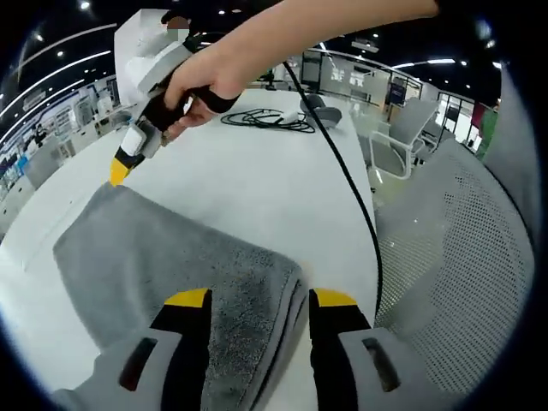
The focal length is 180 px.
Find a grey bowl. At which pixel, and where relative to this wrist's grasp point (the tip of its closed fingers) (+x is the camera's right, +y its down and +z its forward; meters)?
[324,110], offset (0.176, -0.352, 0.351)

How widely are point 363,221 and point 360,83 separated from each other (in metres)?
6.50

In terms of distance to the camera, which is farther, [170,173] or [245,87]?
[170,173]

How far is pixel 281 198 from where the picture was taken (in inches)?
10.34

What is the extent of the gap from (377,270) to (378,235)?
6.2 centimetres

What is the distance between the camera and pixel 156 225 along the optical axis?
19.0cm

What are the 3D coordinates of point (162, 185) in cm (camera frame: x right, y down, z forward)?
(-18.3, -4.1, 27.9)

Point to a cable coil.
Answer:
[265, 120]

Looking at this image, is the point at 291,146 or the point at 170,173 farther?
the point at 291,146

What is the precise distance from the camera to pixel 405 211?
0.626 feet

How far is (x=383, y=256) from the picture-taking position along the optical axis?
18.8cm

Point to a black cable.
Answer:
(350,181)

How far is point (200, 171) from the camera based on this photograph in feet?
1.02

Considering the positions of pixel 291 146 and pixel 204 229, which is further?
pixel 291 146

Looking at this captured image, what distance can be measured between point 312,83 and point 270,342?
22.052ft

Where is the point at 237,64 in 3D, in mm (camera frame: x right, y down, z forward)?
(-24, -119, 113)

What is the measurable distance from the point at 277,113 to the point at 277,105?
177 mm

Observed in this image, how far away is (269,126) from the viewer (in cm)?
49.6

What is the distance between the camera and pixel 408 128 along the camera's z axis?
2.882 ft

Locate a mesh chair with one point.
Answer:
[454,257]

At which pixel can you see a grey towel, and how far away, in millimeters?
(163,257), 162 millimeters

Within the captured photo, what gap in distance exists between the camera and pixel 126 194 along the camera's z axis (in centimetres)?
22.9

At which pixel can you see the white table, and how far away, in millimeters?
(248,184), 285 millimeters
